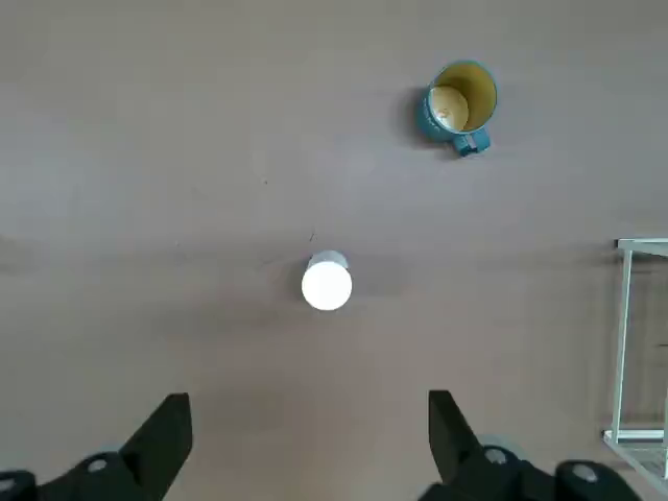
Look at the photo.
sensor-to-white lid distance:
46.1 cm
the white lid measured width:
5.6 cm
